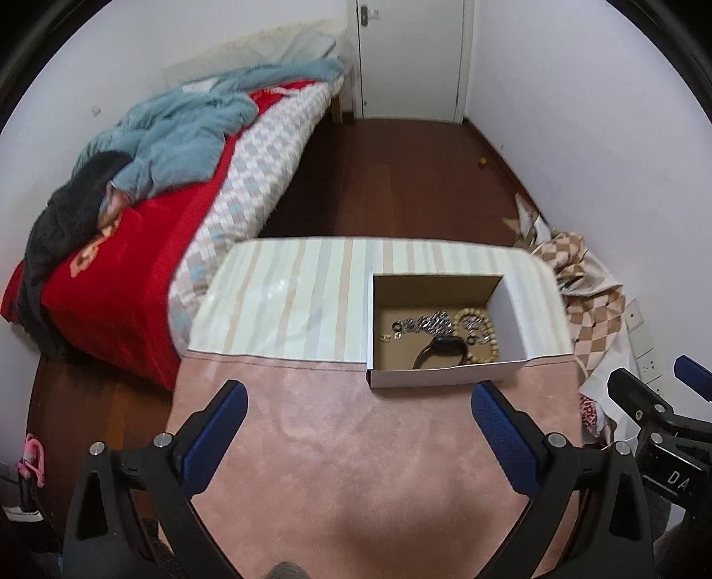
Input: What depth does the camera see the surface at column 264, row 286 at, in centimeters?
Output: About 41.2 centimeters from the camera.
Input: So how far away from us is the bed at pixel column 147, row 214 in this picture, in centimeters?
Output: Looks like 47.8 centimeters.
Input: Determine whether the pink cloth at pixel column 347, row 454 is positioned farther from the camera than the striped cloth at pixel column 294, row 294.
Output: no
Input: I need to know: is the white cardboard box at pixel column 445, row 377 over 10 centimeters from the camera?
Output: yes
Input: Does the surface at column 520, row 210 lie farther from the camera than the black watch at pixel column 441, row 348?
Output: yes
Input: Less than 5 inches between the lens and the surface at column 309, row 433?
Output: no
